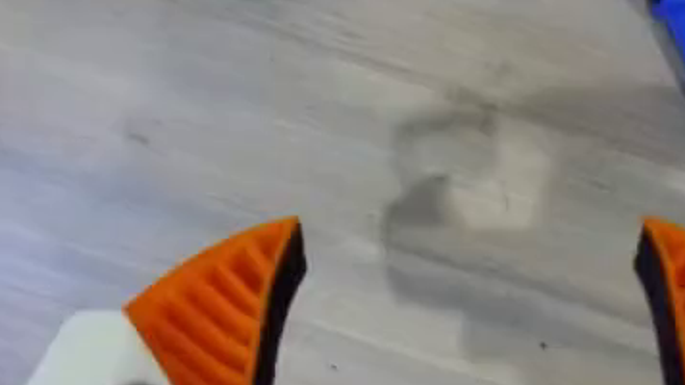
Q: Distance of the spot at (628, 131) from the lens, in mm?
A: 362
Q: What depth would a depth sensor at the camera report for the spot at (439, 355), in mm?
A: 392
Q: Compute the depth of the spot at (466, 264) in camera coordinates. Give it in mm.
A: 384
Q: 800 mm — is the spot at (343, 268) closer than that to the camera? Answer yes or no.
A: yes
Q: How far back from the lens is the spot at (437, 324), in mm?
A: 390
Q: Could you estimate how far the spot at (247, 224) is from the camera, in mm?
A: 405
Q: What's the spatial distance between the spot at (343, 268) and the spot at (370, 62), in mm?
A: 114
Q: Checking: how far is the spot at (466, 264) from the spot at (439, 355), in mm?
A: 54
